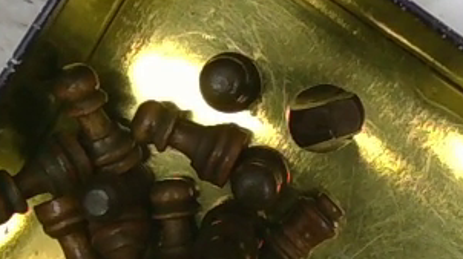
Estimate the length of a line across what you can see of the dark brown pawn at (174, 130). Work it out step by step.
Actual span: about 2.8 cm
Opposite edges: (136, 111), (235, 160)
Apparent span = sqrt((235 - 136)^2 + (160 - 111)^2) = 110 px
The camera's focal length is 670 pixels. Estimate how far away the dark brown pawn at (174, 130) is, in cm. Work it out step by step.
Depth = focal length * actual span / apparent span = 670 * 2.8 / 110 = 17.1 cm
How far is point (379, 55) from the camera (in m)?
0.18
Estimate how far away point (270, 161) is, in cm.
16.6
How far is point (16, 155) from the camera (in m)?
0.16
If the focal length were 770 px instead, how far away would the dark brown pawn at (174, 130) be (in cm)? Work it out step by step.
Depth = focal length * actual span / apparent span = 770 * 2.8 / 110 = 19.6 cm
